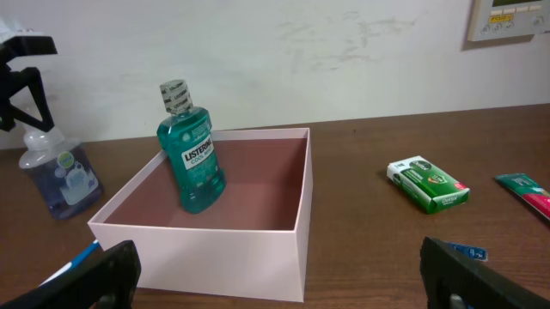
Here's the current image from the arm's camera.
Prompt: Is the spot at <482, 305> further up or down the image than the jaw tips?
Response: Down

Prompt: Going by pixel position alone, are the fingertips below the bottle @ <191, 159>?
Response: Yes

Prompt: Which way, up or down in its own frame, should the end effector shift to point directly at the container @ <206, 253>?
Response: Down

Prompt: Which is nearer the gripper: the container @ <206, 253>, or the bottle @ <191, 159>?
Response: The container

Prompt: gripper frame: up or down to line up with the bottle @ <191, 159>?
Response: Down

